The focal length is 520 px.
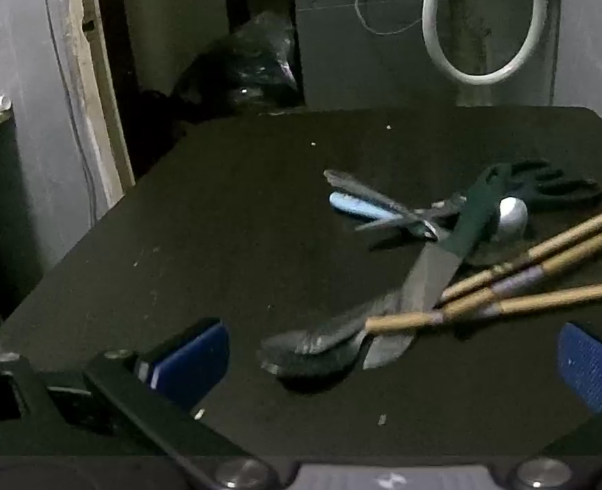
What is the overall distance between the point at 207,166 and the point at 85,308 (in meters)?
0.225

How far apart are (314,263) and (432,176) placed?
0.483ft

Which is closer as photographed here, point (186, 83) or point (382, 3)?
point (382, 3)

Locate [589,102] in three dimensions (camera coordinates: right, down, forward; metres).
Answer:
(0.342, -0.168, 0.532)

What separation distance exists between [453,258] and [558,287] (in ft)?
0.211

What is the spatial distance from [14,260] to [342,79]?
965 mm

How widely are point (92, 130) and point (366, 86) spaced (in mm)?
634

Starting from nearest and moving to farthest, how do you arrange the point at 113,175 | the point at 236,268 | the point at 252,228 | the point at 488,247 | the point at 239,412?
1. the point at 239,412
2. the point at 488,247
3. the point at 236,268
4. the point at 252,228
5. the point at 113,175

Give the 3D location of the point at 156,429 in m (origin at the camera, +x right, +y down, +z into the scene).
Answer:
(-0.021, 0.026, 0.069)

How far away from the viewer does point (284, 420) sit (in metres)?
0.224

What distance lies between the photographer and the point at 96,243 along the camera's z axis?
400 millimetres

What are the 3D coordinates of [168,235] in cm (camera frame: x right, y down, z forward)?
(-10.3, -0.6, 39.4)

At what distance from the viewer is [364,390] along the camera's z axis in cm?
23.2

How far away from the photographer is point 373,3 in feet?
3.513

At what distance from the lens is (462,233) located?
30.7cm

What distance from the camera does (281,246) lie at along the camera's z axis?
0.356 m

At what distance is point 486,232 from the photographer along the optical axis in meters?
0.313

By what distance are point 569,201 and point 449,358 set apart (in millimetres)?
176

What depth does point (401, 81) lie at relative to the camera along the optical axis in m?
1.137

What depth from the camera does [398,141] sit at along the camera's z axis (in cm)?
49.7

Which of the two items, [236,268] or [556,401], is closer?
[556,401]

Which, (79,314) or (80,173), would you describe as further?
(80,173)

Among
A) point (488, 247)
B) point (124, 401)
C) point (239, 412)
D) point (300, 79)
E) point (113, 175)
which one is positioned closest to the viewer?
point (124, 401)
